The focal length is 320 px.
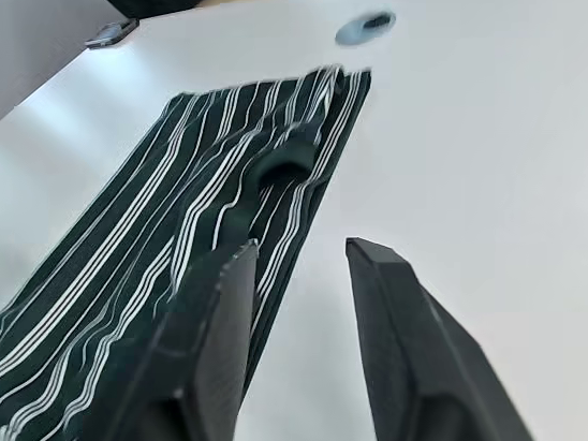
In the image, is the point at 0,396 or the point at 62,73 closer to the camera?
the point at 0,396

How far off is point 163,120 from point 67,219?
0.476ft

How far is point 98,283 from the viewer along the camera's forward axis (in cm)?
24.6

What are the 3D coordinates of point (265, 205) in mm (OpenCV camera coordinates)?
(-20, -10, 226)

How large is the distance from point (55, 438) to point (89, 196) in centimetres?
23.1

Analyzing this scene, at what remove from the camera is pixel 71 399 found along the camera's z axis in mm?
186

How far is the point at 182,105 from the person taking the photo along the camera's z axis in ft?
1.229

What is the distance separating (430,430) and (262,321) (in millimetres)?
128

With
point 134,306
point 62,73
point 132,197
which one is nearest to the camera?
point 134,306

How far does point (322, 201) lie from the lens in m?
0.211

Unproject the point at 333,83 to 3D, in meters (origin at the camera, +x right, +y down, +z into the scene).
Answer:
(0.033, -0.115, 0.282)

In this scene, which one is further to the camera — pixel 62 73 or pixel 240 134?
pixel 62 73

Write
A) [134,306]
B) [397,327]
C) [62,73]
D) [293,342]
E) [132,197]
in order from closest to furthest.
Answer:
[397,327]
[293,342]
[134,306]
[132,197]
[62,73]

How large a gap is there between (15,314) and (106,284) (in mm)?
92

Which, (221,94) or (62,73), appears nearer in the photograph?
(221,94)

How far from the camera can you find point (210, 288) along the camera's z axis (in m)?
0.066

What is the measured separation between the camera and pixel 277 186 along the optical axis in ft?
0.764

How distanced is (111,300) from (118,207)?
0.106 m

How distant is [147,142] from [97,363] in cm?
23.9

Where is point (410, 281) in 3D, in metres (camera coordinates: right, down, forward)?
(0.025, 0.013, 0.069)

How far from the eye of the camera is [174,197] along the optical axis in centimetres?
27.5

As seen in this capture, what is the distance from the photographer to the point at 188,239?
22.3cm

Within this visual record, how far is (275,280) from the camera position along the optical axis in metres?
0.186
